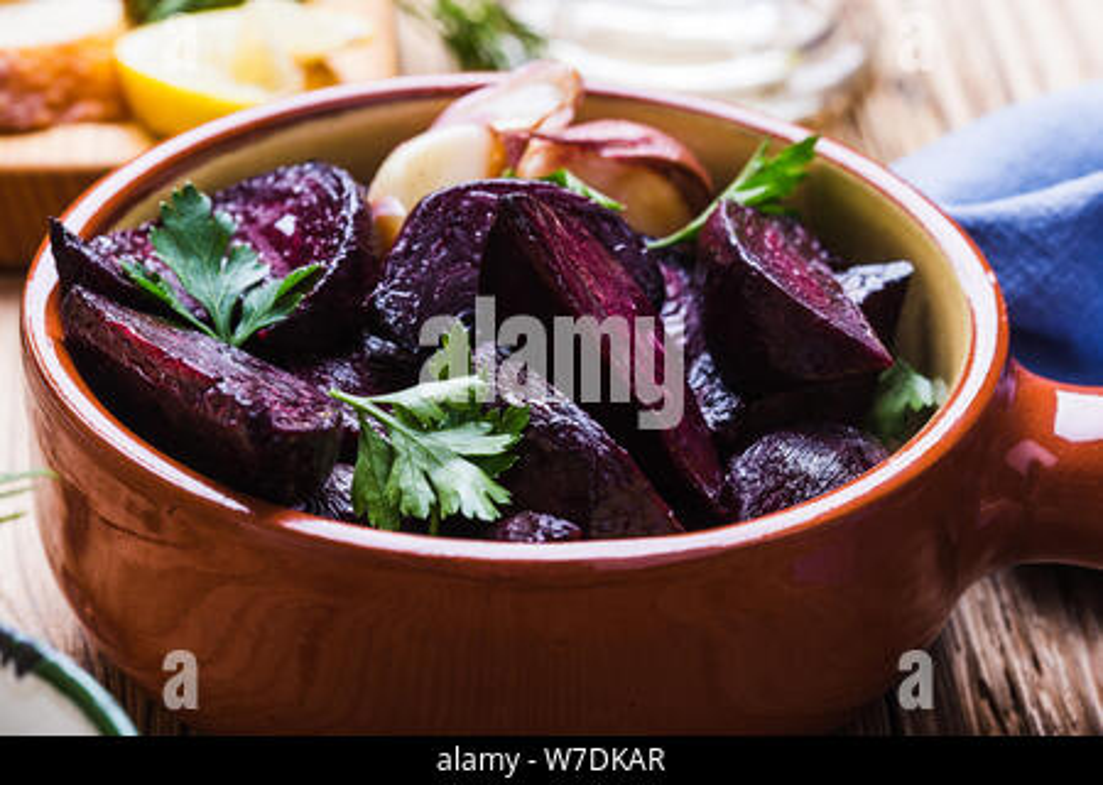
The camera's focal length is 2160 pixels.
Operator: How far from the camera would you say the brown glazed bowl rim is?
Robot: 12.1 inches.
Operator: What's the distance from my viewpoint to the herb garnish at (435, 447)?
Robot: 13.1 inches.
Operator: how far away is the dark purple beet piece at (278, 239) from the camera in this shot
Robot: 14.7 inches.
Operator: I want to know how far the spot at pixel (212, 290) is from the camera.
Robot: 14.0 inches.
